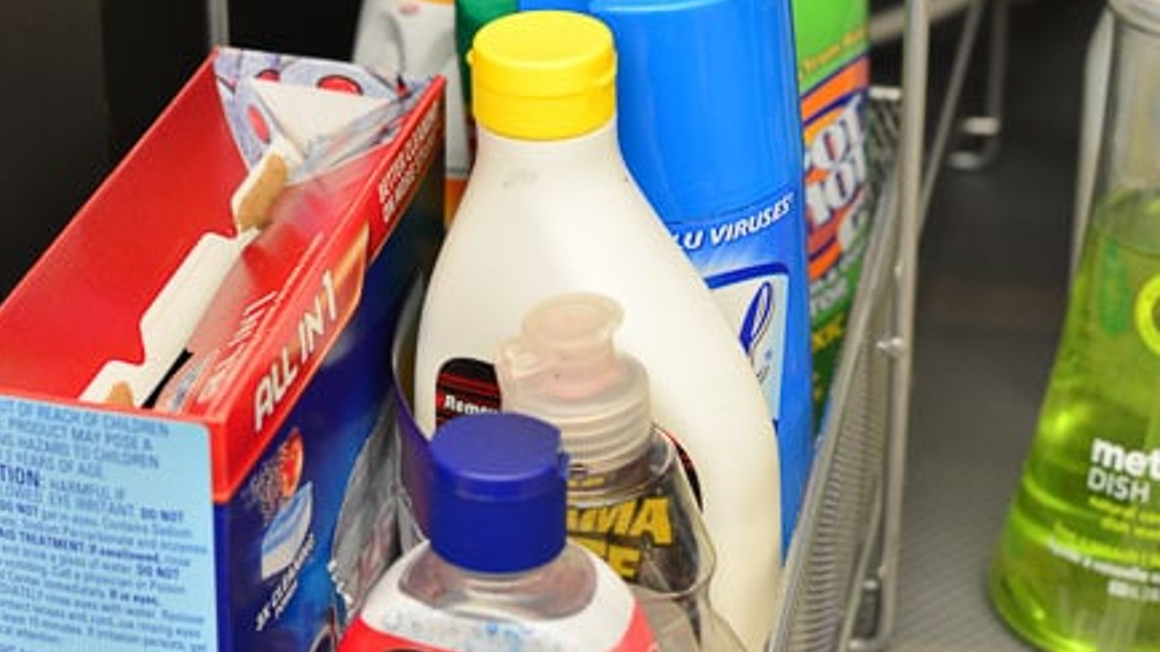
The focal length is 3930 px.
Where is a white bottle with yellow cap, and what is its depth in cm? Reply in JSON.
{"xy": [608, 249], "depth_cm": 101.7}
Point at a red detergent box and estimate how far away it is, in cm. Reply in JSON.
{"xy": [185, 514], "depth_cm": 93.8}
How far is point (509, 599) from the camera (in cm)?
93.9
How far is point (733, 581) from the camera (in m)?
1.047
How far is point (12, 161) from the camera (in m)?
1.145
